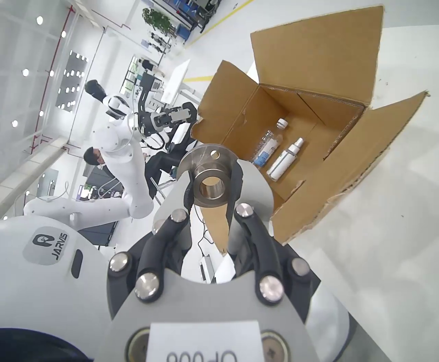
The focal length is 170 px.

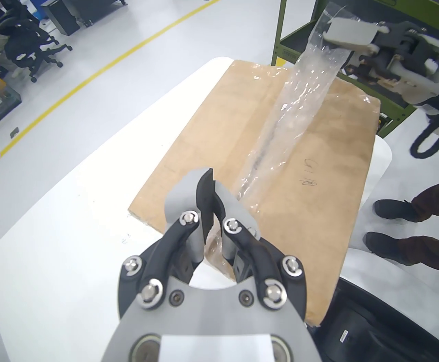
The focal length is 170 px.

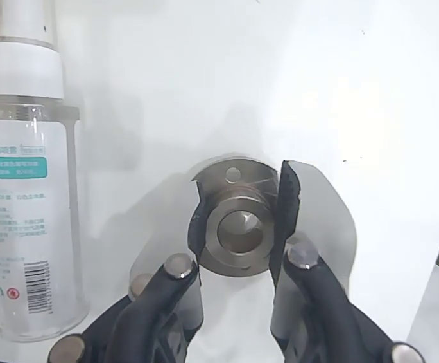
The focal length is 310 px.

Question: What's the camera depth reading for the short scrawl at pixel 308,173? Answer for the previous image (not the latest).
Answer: I'd say 192 millimetres.

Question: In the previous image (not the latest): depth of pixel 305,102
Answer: 214 millimetres.

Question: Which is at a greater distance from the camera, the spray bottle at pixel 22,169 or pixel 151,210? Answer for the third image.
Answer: I'd go with pixel 151,210.

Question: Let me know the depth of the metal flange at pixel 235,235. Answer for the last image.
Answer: I'd estimate 129 millimetres.

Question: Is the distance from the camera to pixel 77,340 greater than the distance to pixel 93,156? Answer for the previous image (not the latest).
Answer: No.

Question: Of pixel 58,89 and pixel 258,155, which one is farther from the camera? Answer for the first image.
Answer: Probably pixel 58,89.

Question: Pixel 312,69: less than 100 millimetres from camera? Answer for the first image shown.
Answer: No.

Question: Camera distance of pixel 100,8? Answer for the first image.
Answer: Estimated at 4764 millimetres.

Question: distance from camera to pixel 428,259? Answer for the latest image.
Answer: I'd say 159 millimetres.

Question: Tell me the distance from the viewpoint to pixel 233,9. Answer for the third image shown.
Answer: Its depth is about 139 millimetres.

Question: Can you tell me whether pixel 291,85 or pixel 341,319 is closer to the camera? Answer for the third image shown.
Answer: I'd say pixel 341,319.

